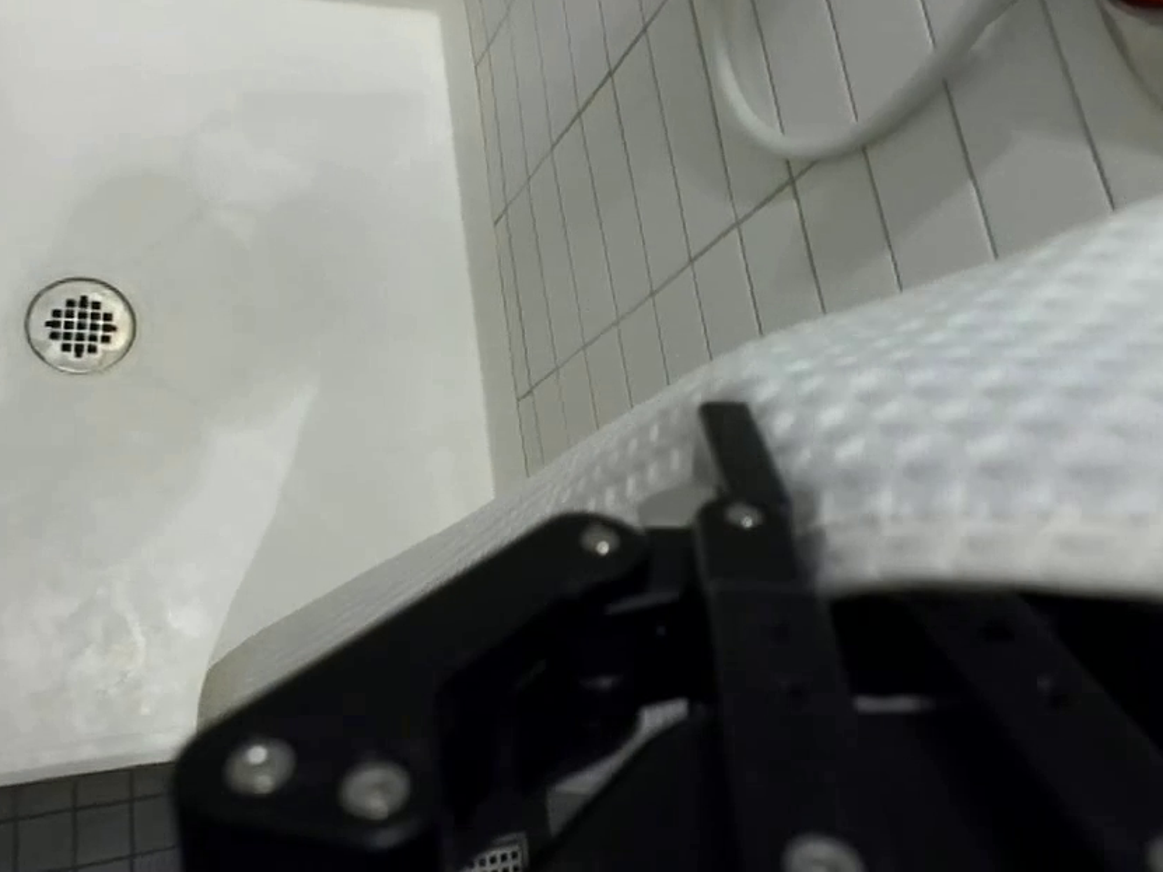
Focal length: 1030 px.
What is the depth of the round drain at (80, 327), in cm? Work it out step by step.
Actual span ≈ 11.9 cm
Edges: (80, 279), (80, 374)
Span in the image = 374 - 279 = 95 px
Distance from the camera = focal length · actual span / span in the image = 1030 · 11.9 / 95 = 129.0 cm
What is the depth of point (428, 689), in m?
0.09
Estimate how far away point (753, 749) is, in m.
0.08
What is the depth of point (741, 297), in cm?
87.3
